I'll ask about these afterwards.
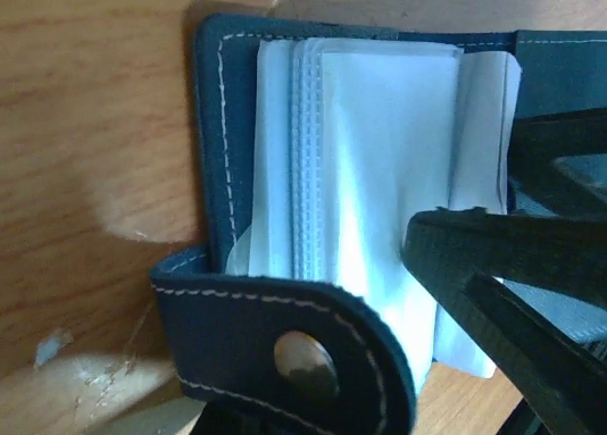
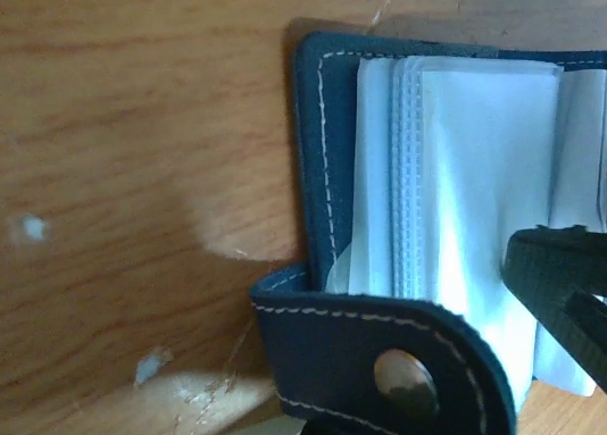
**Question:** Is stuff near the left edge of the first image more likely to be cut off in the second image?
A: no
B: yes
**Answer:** A

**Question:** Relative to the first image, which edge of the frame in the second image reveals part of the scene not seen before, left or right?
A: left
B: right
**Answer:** A

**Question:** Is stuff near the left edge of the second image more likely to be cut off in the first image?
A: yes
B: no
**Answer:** A

